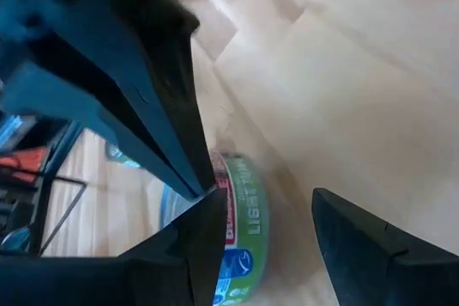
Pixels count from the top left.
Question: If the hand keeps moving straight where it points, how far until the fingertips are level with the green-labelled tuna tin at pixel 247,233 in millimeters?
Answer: 16 millimetres.

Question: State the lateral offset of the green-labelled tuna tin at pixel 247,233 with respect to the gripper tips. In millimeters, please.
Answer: Left 10 millimetres.

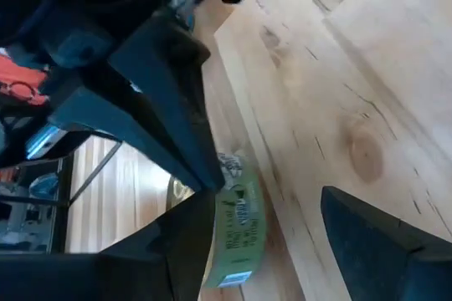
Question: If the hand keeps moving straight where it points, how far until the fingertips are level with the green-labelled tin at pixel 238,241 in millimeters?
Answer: 22 millimetres.

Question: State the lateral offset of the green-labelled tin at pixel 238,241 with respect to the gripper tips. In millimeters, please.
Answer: Left 14 millimetres.

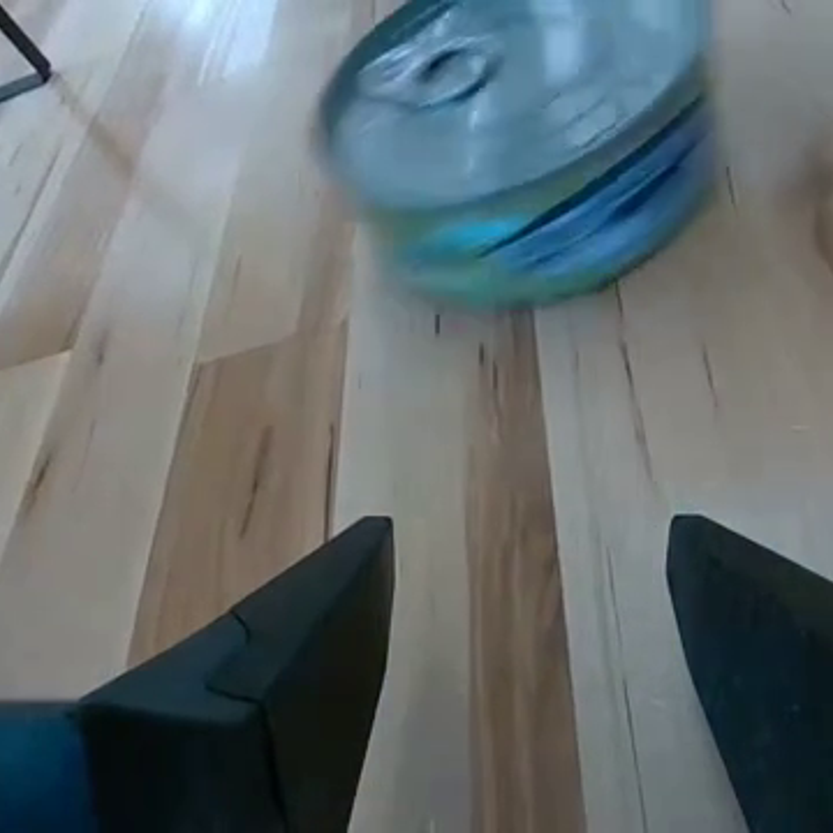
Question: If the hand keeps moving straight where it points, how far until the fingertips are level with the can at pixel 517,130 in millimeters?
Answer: 57 millimetres.

